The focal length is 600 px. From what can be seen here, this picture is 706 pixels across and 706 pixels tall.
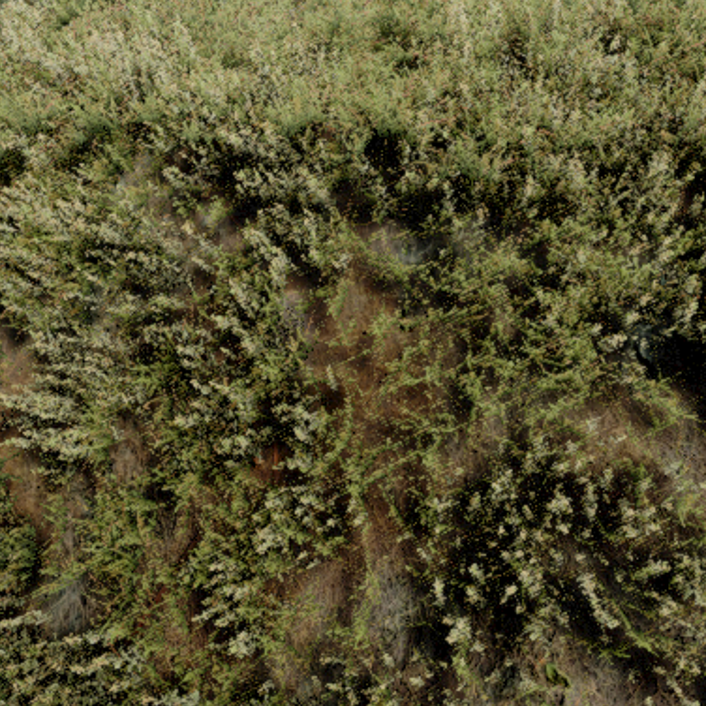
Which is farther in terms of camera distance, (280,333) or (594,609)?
(280,333)

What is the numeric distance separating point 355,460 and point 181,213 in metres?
1.13

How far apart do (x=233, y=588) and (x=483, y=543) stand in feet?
2.43

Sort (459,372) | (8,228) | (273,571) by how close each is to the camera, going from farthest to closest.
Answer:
(8,228) → (459,372) → (273,571)

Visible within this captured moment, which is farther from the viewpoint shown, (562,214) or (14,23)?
(14,23)

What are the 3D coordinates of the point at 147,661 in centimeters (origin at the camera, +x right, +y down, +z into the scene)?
(-63, 95, 188)

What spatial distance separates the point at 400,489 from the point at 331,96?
137 centimetres

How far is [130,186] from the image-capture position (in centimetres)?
220

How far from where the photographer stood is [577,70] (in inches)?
78.5

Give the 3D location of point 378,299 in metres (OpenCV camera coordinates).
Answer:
(0.08, -0.18, 1.99)

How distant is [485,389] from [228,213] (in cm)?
114

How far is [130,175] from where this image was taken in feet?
7.78

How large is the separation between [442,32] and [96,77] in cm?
130

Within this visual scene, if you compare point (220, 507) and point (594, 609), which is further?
point (220, 507)

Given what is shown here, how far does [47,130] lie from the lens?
238cm

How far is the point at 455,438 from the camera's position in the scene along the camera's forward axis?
180 centimetres

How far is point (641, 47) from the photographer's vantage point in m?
1.94

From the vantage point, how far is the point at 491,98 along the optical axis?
6.48ft

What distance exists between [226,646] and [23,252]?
1585mm

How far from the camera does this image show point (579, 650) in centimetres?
157

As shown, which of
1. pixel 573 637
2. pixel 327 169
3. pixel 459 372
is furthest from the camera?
pixel 327 169

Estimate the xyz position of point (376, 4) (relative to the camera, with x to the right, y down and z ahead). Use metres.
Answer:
(0.11, -1.55, 2.62)

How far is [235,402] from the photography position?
194 centimetres
